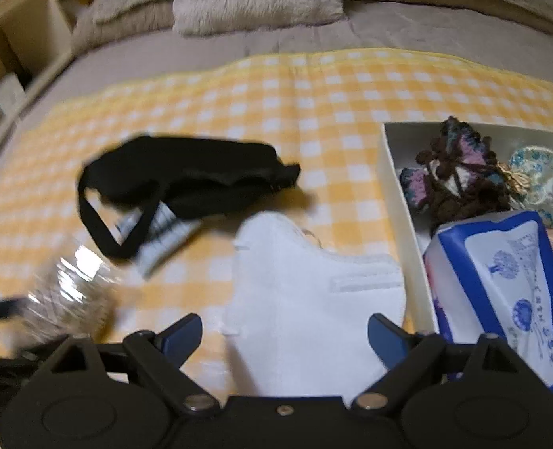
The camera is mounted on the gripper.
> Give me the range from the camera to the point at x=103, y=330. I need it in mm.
202
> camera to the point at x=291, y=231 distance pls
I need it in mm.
203
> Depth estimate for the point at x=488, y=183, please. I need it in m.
0.156
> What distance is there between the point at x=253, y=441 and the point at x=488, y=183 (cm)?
19.5
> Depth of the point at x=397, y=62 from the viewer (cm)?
33.3
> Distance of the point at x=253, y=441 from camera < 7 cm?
yes
